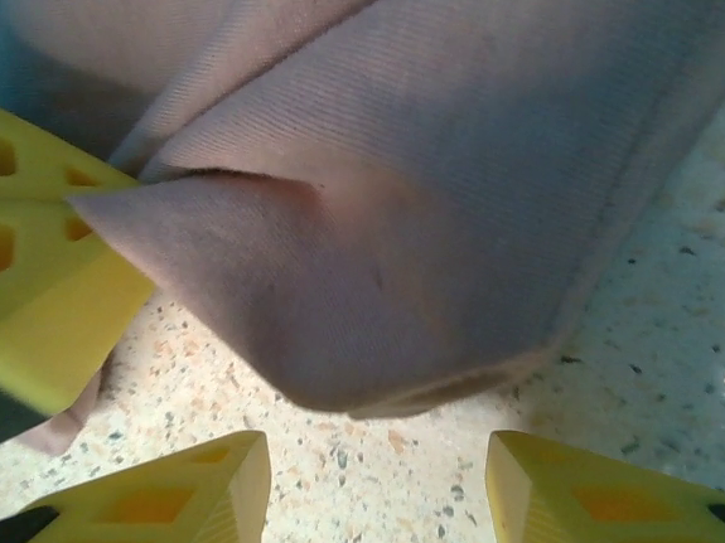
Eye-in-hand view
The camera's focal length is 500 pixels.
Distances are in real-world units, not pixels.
**Question:** Quick check: how far is the point at (598, 347) from the point at (196, 188)? Tell me briefly.
**Answer:** Estimated: 3.0 in.

**Question:** Let me know whether the point at (5, 295) is farther from the camera than 5.1 in. Return a boolean.
**Answer:** False

**Question:** Where along the depth axis is the point at (196, 188), counting from the camera? Tell me briefly.
**Answer:** Approximately 3.4 in.

**Question:** dist the point at (192, 428) to the point at (138, 323)? Tell me briefly.
**Answer:** That's roughly 1.3 in.

**Question:** I need to know: is the point at (138, 323) nearer the camera than the point at (85, 44) is? Return a boolean.
**Answer:** False

**Question:** Is it more than 2.2 in from the camera to the point at (192, 428)? Return a boolean.
**Answer:** True

